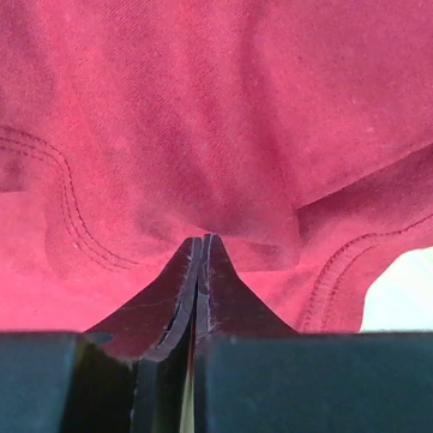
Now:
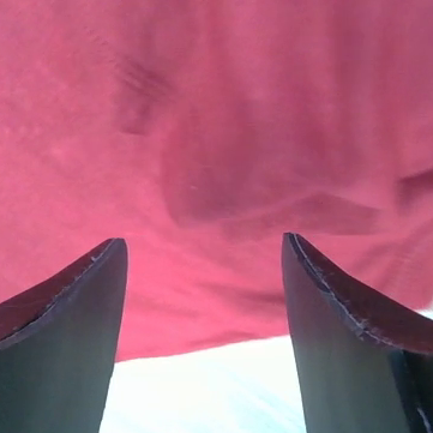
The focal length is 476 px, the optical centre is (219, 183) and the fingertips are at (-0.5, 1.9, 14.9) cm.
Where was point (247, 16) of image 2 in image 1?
[95, 61]
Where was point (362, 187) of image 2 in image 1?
[252, 225]
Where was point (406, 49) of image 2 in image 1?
[275, 77]
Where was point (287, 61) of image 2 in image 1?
[146, 104]
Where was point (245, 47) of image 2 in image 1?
[99, 94]
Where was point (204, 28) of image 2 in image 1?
[58, 74]
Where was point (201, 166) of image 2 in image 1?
[79, 220]
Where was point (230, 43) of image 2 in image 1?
[85, 91]
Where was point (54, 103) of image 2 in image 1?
out of view
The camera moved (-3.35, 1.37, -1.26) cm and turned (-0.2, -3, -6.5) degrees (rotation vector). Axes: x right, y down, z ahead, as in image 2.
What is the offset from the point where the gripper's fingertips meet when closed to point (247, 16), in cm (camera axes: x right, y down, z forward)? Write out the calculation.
In image 1: (95, 61)
Lens distortion: small
With the camera's turn undone = (95, 61) rotated by (0.2, 3, 6.5) degrees = (136, 49)
Shift in x = 136 − 247 = -111 px
Pixels from centre = 136 − 219 = -83 px
Depth = (focal length × move right − pixels from centre × move ahead) ÷ shift = (476 × (-3.35) − (-83) × (-1.26)) ÷ (-111) = (-1594.6 − 104.58) ÷ (-111) = -1699.18 ÷ (-111) = 15.3 cm
Right of the camera = (x − centre x) × depth ÷ focal length = (247 − 219) × 15.3 ÷ 476 = 0.9 cm
Down from the camera = (y − centre y) × depth ÷ focal length = (16 − 183) × 15.3 ÷ 476 = -5.4 cm
Offset = (right, down, depth) − fingertips = (0.9, -5.4, 15.3) − (-0.5, 1.9, 14.9) = (1.4, -7.3, 0.4) cm
Between the fingers? no
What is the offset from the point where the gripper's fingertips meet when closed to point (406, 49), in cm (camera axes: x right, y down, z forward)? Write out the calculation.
In image 1: (275, 77)
Lens distortion: small
With the camera's turn undone = (275, 77) rotated by (0.2, 3, 6.5) degrees = (312, 83)
Shift in x = 312 − 406 = -94 px
Pixels from centre = 312 − 219 = 93 px
Depth = (focal length × move right − pixels from centre × move ahead) ÷ shift = (476 × (-3.35) − 93 × (-1.26)) ÷ (-94) = (-1594.6 − (-117.18)) ÷ (-94) = -1477.42 ÷ (-94) = 15.7 cm
Right of the camera = (x − centre x) × depth ÷ focal length = (406 − 219) × 15.7 ÷ 476 = 6.2 cm
Down from the camera = (y − centre y) × depth ÷ focal length = (49 − 183) × 15.7 ÷ 476 = -4.4 cm
Offset = (right, down, depth) − fingertips = (6.2, -4.4, 15.7) − (-0.5, 1.9, 14.9) = (6.7, -6.3, 0.8) cm
Between the fingers? no
